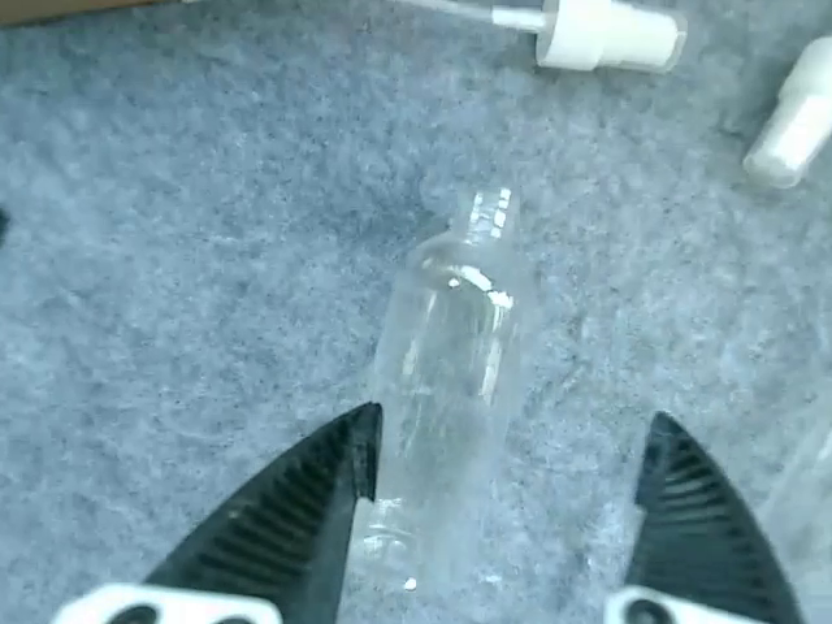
Q1. How long do you think the bottle located at (446, 377) is? (Unit: centimetres) A rough figure will do.
A1. 12 centimetres

Q2. Not the length, the width: how wide is the bottle located at (446, 377)? (Unit: centimetres) A rough figure will do.
A2. 5 centimetres

Q3. distance camera the bottle located at (446, 377)
(Unit: centimetres) A rough figure will do.
A3. 19 centimetres

